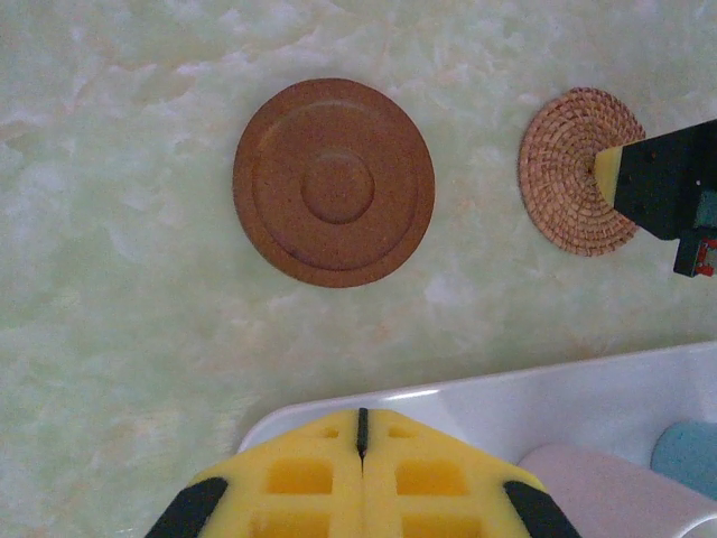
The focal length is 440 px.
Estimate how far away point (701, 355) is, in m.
0.32
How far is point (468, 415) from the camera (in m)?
0.26
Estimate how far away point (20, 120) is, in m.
0.20
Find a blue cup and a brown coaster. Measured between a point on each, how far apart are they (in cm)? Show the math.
Blue cup: at (686, 451), depth ≈ 28.5 cm
Brown coaster: at (334, 185), depth ≈ 23.3 cm
Gap across the image ≈ 28.0 cm
Depth gap = 28.5 - 23.3 = 5.2 cm
Straight-line distance = sqrt(gap across the image^2 + depth gap^2) = sqrt(28.0^2 + 5.2^2) = 28.5 cm
